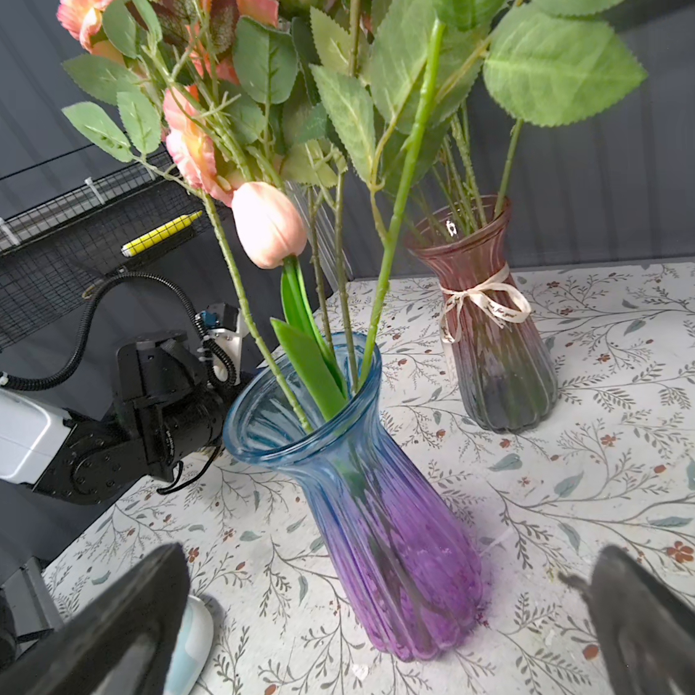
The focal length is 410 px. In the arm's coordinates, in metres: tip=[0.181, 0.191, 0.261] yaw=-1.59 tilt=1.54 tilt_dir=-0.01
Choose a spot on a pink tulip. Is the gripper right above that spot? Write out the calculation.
Pink tulip: pixel (267, 222)
Spot straight below the gripper: below the picture
Gap right in the picture ≈ -0.043 m
Gap up in the picture ≈ 0.153 m
Picture right, in the arm's axes = (cos(yaw), sin(yaw)) = (cos(-1.59), sin(-1.59)) = (-0.019, -1.000)
Picture up, in the arm's axes = (-sin(yaw), cos(yaw)) = (1.000, -0.019)
Move = gap right · picture right + gap up · picture up = -0.043 · (-0.019, -1.000) + 0.153 · (1.000, -0.019) = (0.154, 0.040) m
New position = tip + move = (0.181, 0.191) + (0.154, 0.040) = (0.335, 0.231) m
Distance to move = √(0.154² + 0.040²) = 0.159 m
Lined up (within 0.02 m)? 0.159 ≥ 0.02, so no
